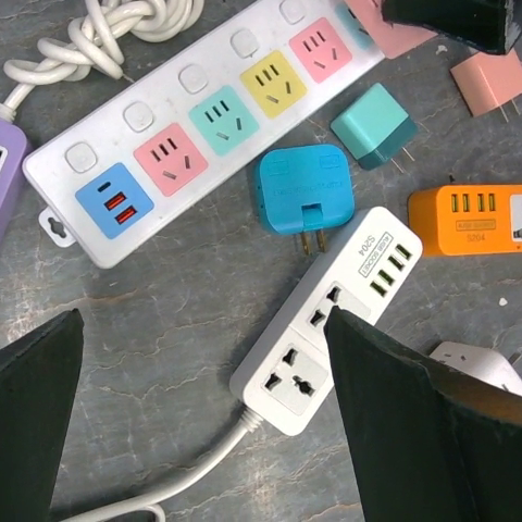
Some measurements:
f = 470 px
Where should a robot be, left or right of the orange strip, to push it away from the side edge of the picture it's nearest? right
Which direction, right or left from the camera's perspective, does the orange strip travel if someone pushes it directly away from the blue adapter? right
